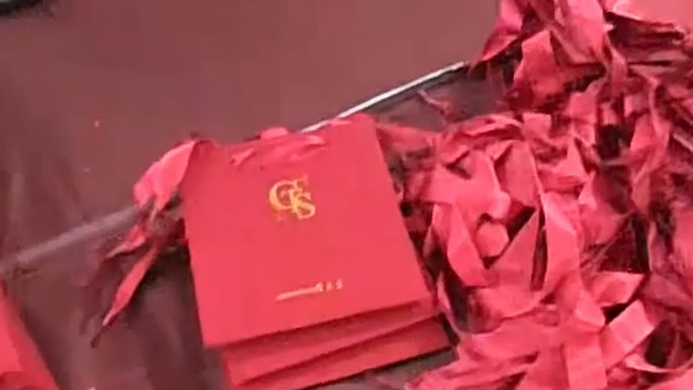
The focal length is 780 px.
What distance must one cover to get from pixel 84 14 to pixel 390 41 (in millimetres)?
303

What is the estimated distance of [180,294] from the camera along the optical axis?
51.7cm

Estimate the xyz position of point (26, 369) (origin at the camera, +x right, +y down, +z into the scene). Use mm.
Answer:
(-172, 94, 425)

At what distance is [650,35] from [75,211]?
45.2cm

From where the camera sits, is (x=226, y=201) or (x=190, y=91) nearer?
(x=226, y=201)

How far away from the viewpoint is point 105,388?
1.567 ft

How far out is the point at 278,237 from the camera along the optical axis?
1.677 ft

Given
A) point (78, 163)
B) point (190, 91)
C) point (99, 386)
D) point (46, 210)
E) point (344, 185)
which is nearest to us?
point (99, 386)

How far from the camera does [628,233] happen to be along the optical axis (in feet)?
1.739

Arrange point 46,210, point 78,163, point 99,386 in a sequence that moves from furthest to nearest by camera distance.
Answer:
point 78,163, point 46,210, point 99,386

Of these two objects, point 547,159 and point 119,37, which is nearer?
point 547,159

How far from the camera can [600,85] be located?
0.548m

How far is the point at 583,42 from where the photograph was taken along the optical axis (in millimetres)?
539

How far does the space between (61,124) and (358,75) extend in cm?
28.4

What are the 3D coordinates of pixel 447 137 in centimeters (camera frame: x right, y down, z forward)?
(7.1, -4.0, 54.0)

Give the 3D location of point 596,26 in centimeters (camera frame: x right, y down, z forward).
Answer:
(17.5, -11.8, 53.8)

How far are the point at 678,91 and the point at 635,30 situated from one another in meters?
0.065

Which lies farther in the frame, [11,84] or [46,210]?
[11,84]

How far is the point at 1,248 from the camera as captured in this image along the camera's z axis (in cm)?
55.8

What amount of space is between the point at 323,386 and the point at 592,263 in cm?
18.9

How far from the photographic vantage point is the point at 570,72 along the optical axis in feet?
1.797

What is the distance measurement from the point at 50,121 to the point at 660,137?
1.637 feet

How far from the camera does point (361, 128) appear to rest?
22.13 inches
